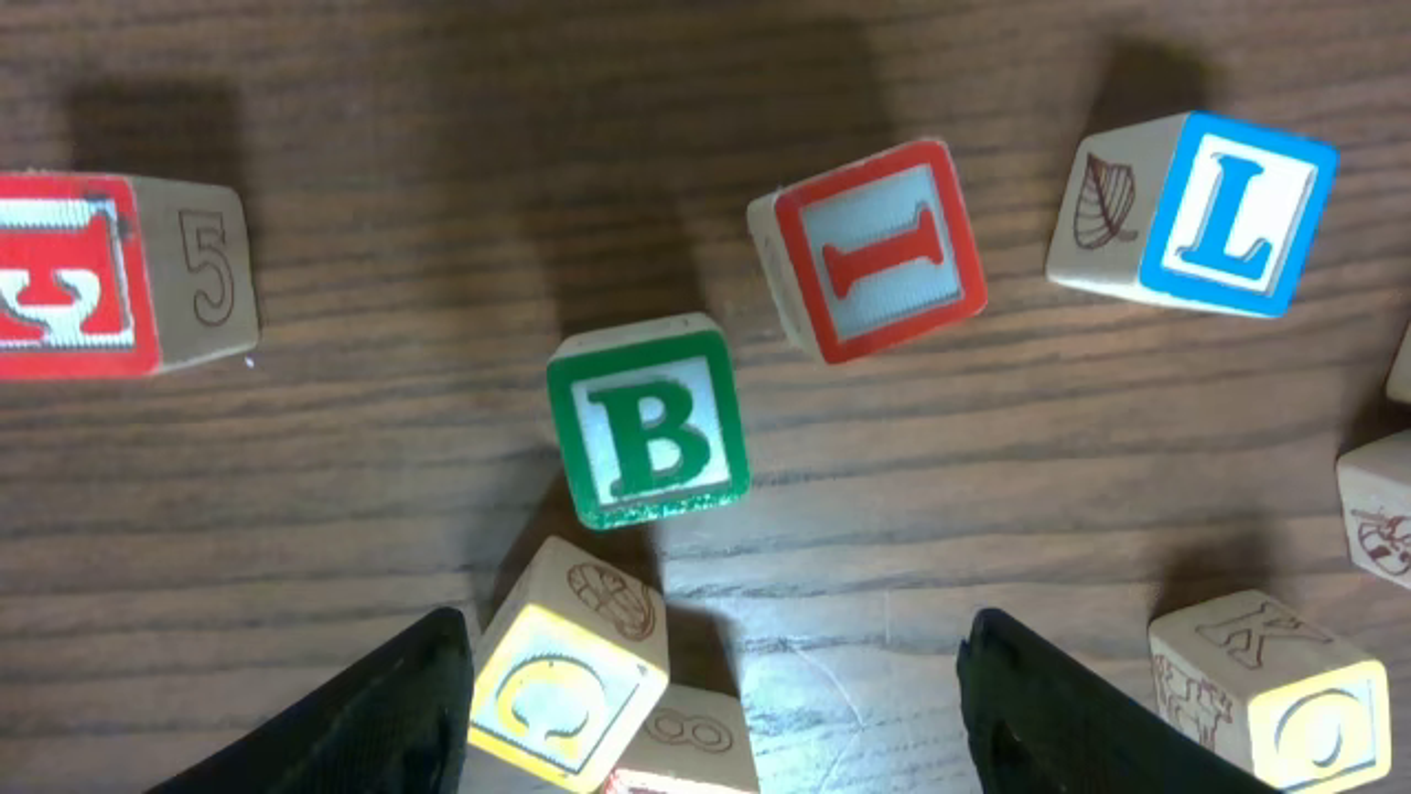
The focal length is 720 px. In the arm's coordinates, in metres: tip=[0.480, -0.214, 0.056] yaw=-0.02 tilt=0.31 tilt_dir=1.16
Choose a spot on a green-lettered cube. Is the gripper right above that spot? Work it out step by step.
Green-lettered cube: pixel (644, 404)
Going straight down, the gripper lands at: (673, 509)
Error right in the image: about -0.007 m
Error up in the image: about 0.028 m
Image right, in the arm's axes = (cos(yaw), sin(yaw)) = (cos(-0.02), sin(-0.02)) = (1.000, -0.020)
Image up, in the arm's axes = (-sin(yaw), cos(yaw)) = (0.020, 1.000)
Move = error right * image right + error up * image up = -0.007 * (1.000, -0.020) + 0.028 * (0.020, 1.000) = (-0.006, 0.028) m
New position = tip + move = (0.480, -0.214) + (-0.006, 0.028) = (0.474, -0.186) m
Length of the move = sqrt((-0.006)^2 + 0.028^2) = 0.029 m
Lined up (within 0.02 m)? 0.029 >= 0.02, so no
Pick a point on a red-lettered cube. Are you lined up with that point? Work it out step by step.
Red-lettered cube: pixel (124, 245)
Going straight down, the gripper lands at: (673, 509)
Error right in the image: about -0.083 m
Error up in the image: about 0.052 m
Image right, in the arm's axes = (cos(yaw), sin(yaw)) = (cos(-0.02), sin(-0.02)) = (1.000, -0.020)
Image up, in the arm's axes = (-sin(yaw), cos(yaw)) = (0.020, 1.000)
Move = error right * image right + error up * image up = -0.083 * (1.000, -0.020) + 0.052 * (0.020, 1.000) = (-0.082, 0.054) m
New position = tip + move = (0.480, -0.214) + (-0.082, 0.054) = (0.398, -0.160) m
Length of the move = sqrt((-0.082)^2 + 0.054^2) = 0.098 m
Lined up (within 0.02 m)? 0.098 >= 0.02, so no
